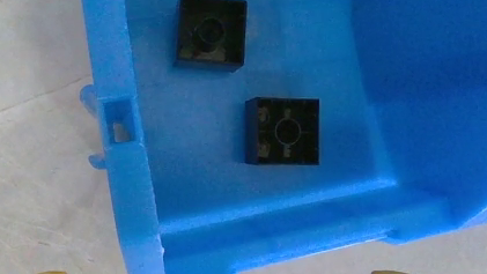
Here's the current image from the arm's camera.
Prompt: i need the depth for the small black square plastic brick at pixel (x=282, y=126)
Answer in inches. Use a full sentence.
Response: The small black square plastic brick at pixel (x=282, y=126) sits 8.6 inches from the camera.

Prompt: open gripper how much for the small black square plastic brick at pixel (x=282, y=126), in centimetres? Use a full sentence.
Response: The real width of the small black square plastic brick at pixel (x=282, y=126) is roughly 3.5 centimetres.

